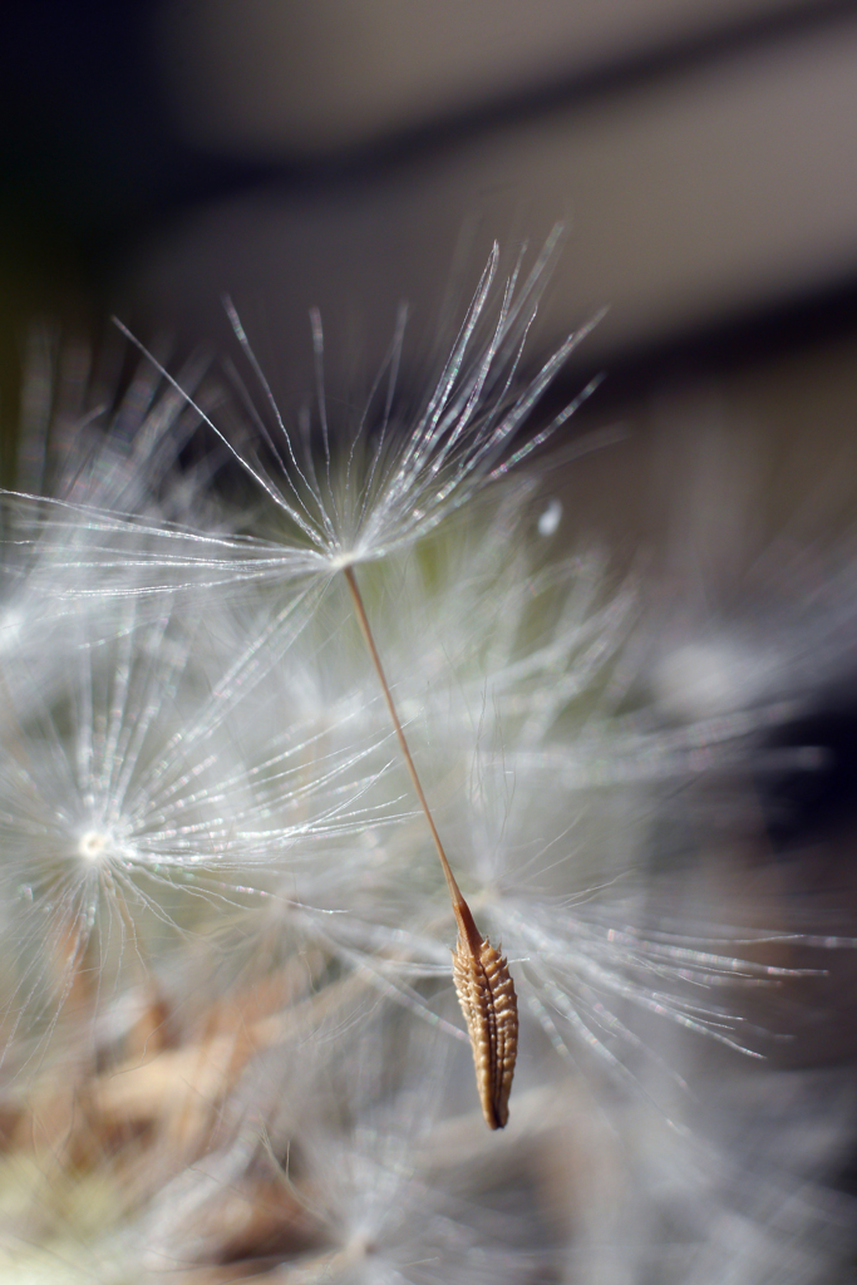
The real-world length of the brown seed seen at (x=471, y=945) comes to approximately 1.1 centimetres.
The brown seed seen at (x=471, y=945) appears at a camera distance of 2.6 centimetres.
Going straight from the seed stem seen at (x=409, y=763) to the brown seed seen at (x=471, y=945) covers 0.4 centimetres.
